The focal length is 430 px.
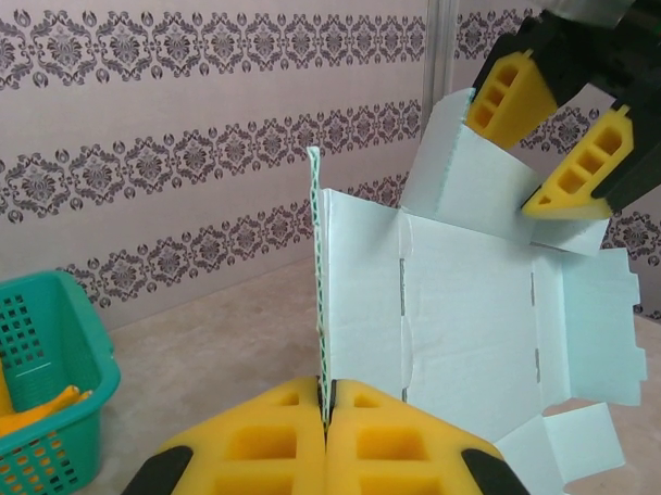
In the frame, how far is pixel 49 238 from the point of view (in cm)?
47.5

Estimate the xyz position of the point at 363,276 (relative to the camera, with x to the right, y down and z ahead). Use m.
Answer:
(0.010, 0.009, 0.128)

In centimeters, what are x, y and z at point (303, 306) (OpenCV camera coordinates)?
(-3.7, 8.2, 59.5)

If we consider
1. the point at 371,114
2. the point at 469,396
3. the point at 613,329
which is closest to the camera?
the point at 469,396

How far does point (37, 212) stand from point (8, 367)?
174 millimetres

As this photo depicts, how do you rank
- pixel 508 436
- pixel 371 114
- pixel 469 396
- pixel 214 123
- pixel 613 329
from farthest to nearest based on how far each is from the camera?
pixel 371 114 → pixel 214 123 → pixel 613 329 → pixel 508 436 → pixel 469 396

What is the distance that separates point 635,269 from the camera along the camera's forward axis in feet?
2.01

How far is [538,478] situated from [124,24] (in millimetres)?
545

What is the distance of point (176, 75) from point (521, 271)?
0.45m

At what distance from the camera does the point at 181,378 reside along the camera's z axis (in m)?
0.47

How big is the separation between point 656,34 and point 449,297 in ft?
0.45

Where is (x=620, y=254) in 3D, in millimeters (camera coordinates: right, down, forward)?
(175, 4, 259)

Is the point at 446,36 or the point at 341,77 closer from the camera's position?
the point at 341,77

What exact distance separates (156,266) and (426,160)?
496 millimetres

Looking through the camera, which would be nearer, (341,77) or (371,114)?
(341,77)

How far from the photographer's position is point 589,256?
26.9 centimetres

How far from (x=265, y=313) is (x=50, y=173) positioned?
30.3cm

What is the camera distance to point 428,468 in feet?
0.19

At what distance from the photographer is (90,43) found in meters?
0.44

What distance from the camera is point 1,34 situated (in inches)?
15.61

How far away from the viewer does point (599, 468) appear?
24.7 centimetres

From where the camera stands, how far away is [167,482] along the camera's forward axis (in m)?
0.05

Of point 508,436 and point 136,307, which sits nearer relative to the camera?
point 508,436
